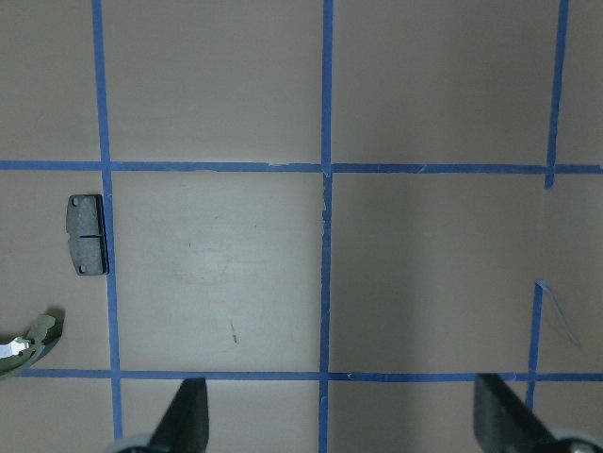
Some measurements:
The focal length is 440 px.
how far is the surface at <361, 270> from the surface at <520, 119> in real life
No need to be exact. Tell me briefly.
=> Around 24 centimetres, point to point.
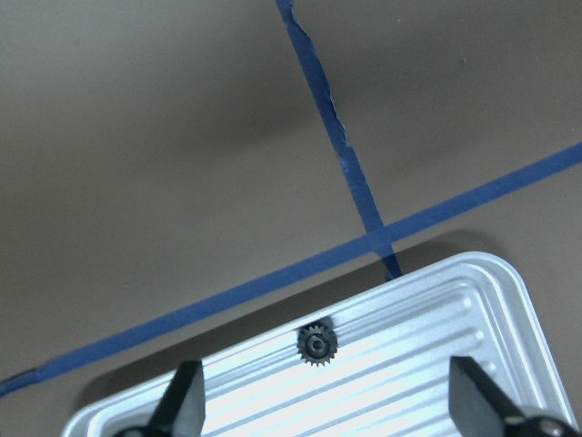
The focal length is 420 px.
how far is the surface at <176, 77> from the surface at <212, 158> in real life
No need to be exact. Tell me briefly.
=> Around 5 centimetres, point to point.
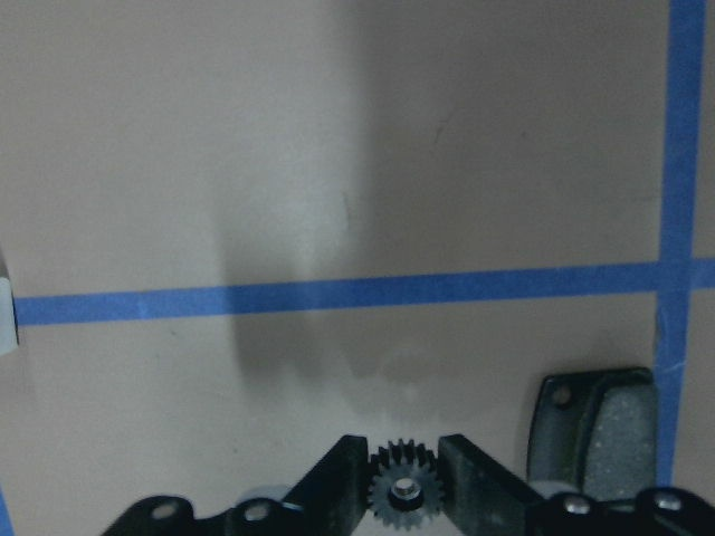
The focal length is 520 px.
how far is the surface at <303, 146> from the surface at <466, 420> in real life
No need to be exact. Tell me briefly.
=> Around 11 centimetres, point to point.
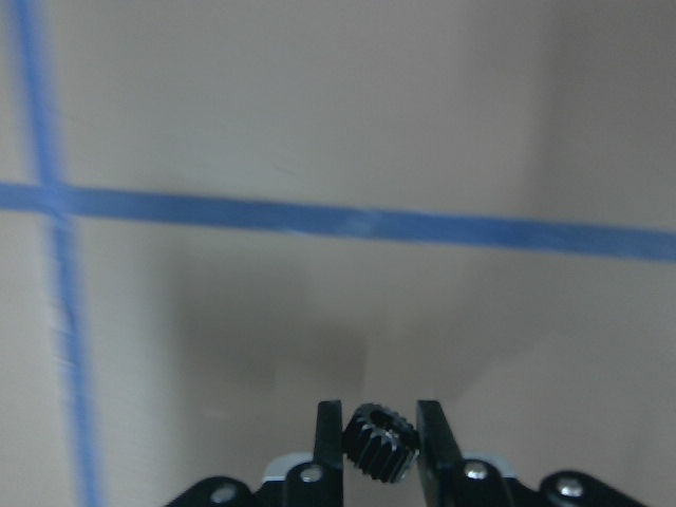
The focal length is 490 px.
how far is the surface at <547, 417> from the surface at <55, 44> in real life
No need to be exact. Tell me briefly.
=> Around 21 centimetres, point to point.
